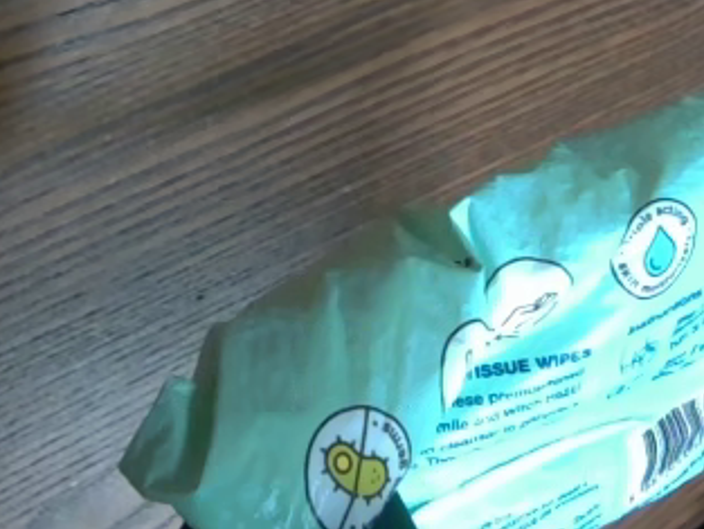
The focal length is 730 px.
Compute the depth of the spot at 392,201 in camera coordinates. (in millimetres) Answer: 216
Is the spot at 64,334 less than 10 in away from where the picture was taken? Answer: Yep
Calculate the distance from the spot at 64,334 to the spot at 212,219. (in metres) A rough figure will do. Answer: 0.05
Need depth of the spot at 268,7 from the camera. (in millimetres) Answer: 177
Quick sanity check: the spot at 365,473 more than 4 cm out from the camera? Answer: Yep
